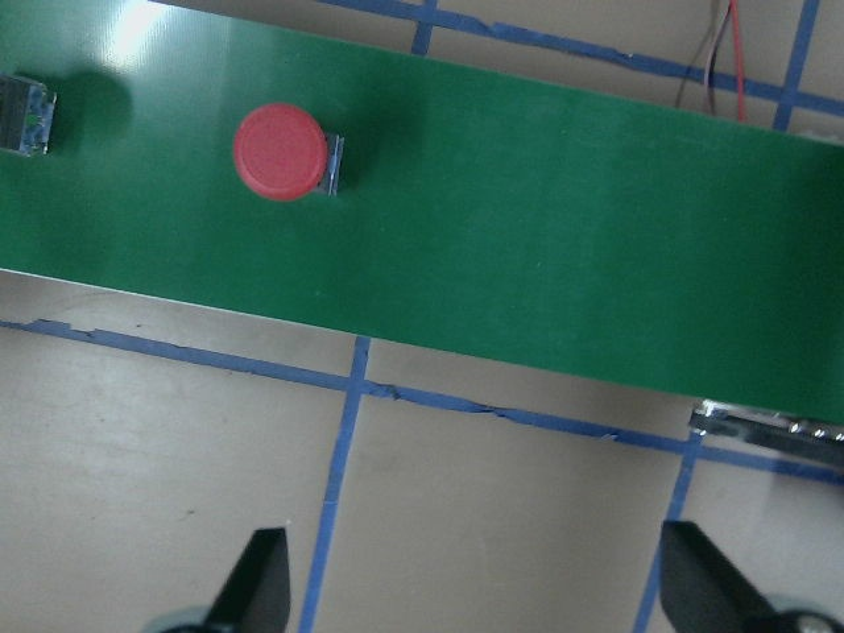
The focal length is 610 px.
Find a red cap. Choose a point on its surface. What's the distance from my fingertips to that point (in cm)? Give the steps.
Where the fingertips would meet: at (470, 539), depth ~ 16.0 cm
Red cap: at (280, 141), depth ~ 27.4 cm
Ahead = object depth - fingertip depth = 27.4 - 16.0 = 11.4 cm
Right of the fingertips ~ -7.6 cm
Down from the fingertips ~ -13.7 cm
Total distance = sqrt(ahead**2 + right**2 + down**2) = sqrt(11.4**2 + (-7.6)**2 + (-13.7)**2) = 19.4 cm
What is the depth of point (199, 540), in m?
0.427
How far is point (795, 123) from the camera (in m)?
0.389
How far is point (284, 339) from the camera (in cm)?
40.5
